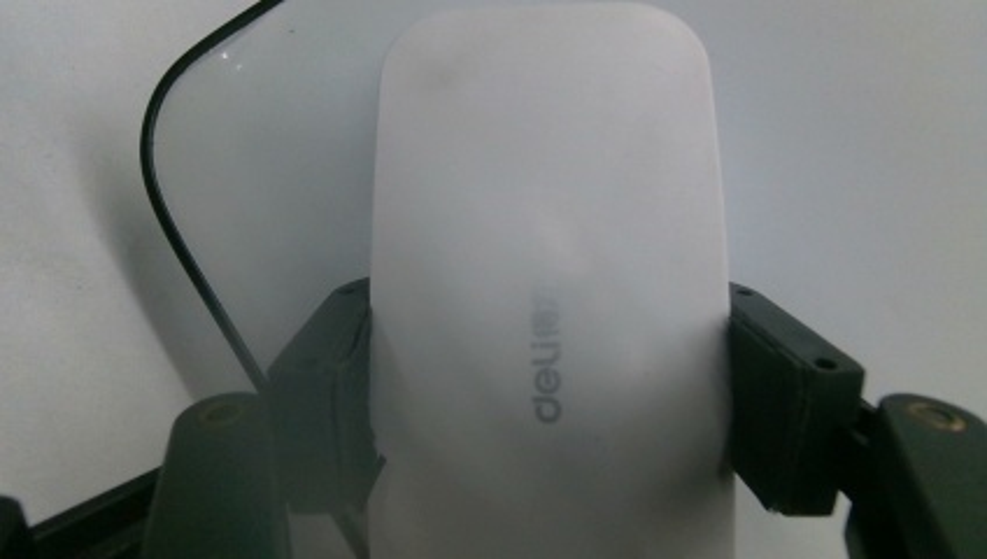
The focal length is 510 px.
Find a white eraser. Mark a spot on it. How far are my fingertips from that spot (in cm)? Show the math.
Where the fingertips would meet: pixel (532, 308), depth: about 11.2 cm
White eraser: pixel (550, 301), depth: about 7.8 cm
Forward = object depth - fingertip depth = 7.8 - 11.2 = -3.4 cm
Right of the fingertips: about 0.0 cm
Down from the fingertips: about -0.3 cm
Distance = sqrt(forward^2 + right^2 + down^2) = sqrt((-3.4)^2 + 0.0^2 + (-0.3)^2) = 3.4 cm
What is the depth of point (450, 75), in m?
0.086
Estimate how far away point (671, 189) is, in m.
0.083
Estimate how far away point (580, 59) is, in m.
0.086
